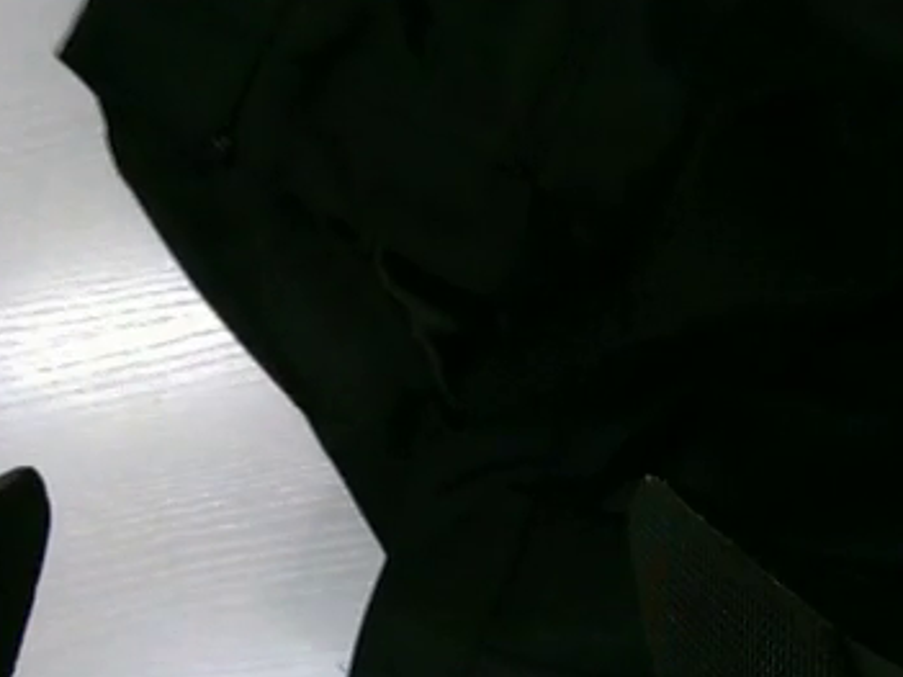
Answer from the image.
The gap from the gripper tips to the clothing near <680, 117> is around sixteen centimetres.
